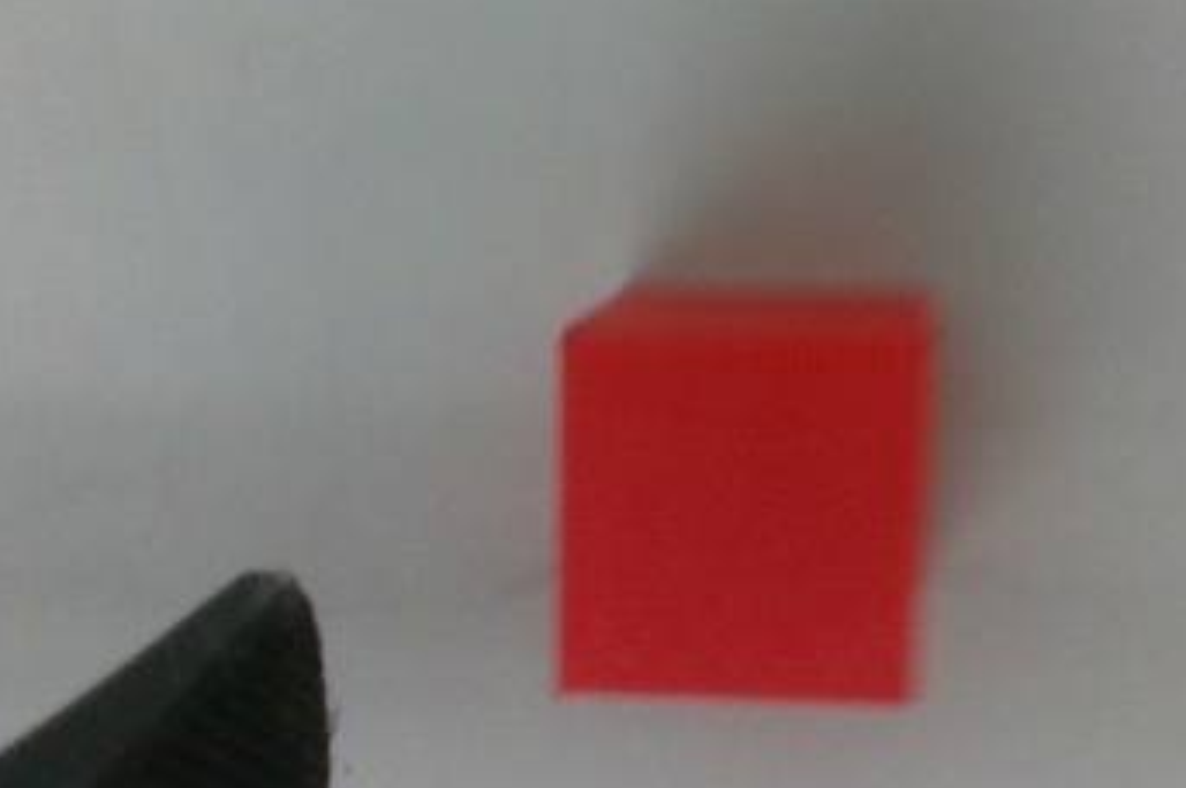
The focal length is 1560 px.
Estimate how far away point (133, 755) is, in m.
0.088
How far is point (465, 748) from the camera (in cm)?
25.9
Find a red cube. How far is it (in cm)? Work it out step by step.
Position in the image: (748, 395)
Edges: (561, 491), (924, 496)
Span in pixels = √((924 − 561)² + (496 − 491)²) = 363 px
True span ≈ 4.3 cm
Depth = focal length × true span / span in pixels = 1560 × 4.3 / 363 = 18.5 cm
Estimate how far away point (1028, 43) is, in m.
0.241
